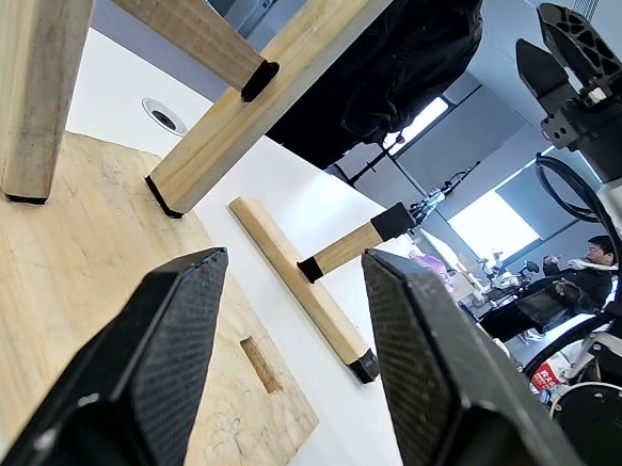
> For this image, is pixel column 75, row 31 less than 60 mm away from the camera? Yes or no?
no
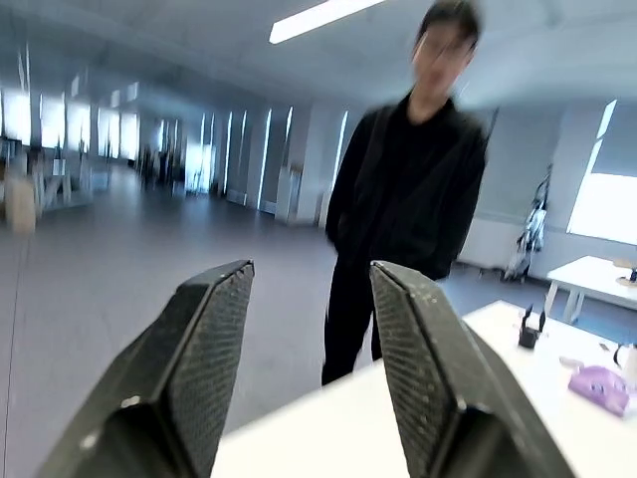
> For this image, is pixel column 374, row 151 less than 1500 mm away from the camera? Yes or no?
yes
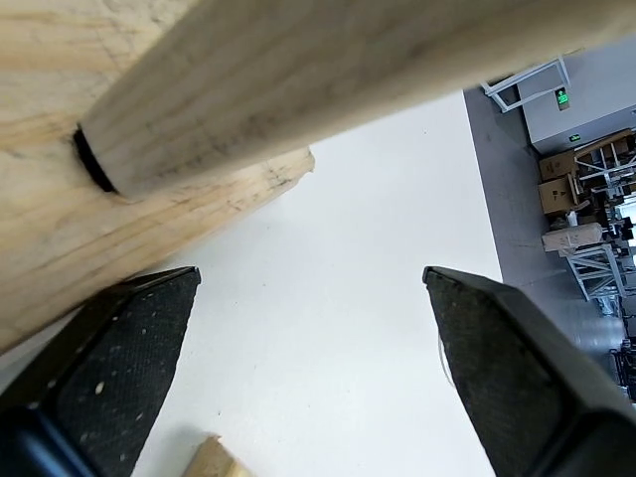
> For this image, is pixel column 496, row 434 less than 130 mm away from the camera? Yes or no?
yes
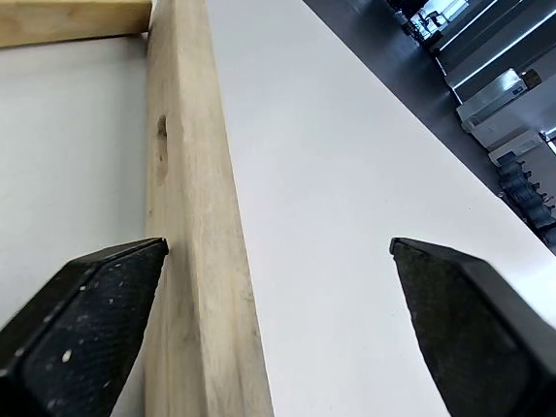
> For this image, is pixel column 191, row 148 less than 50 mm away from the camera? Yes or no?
no
